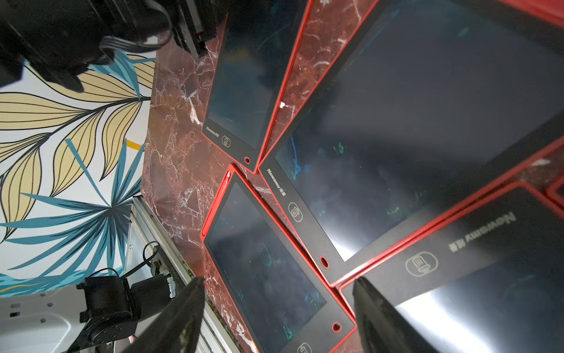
Is the separation between the tablet near x=431, y=112 and the tool tip below 98 mm? Return a boolean.
false
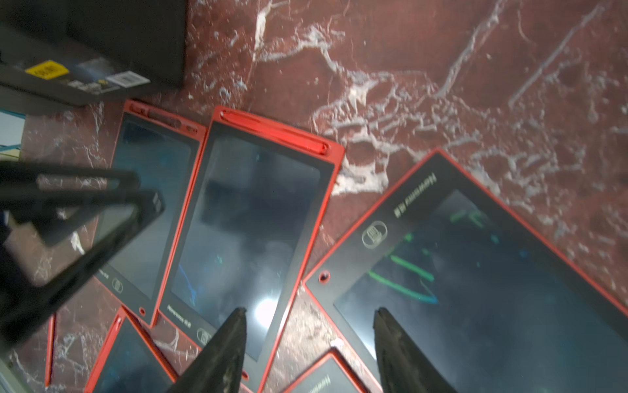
Is the separation between the stylus near x=286, y=135 and the tool tip below 300 mm? Return a boolean.
true
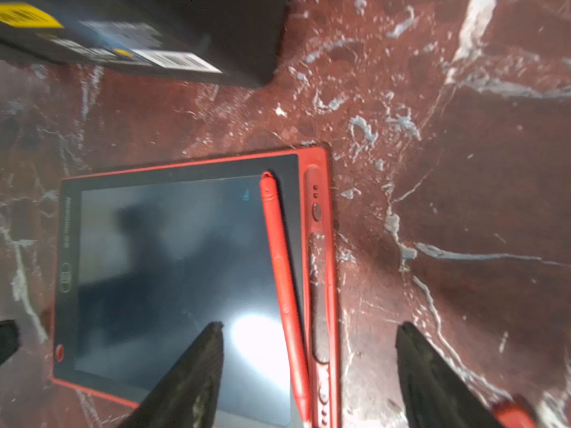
Is the separation between the tablet and the tool tip below 57 mm? Return a boolean.
false
